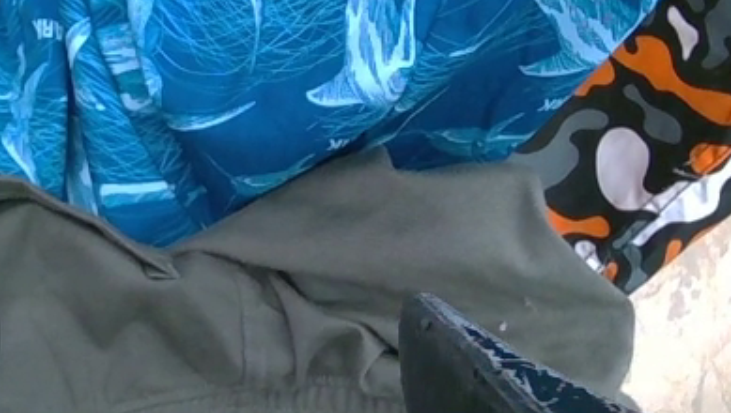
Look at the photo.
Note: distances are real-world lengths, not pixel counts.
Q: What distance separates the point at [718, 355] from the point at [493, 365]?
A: about 18.5 inches
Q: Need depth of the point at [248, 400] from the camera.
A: about 12.4 inches
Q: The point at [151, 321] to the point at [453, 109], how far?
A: about 5.4 inches
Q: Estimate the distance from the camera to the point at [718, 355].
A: about 20.9 inches
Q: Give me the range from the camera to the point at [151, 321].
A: about 11.3 inches
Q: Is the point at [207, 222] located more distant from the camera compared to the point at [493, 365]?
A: yes
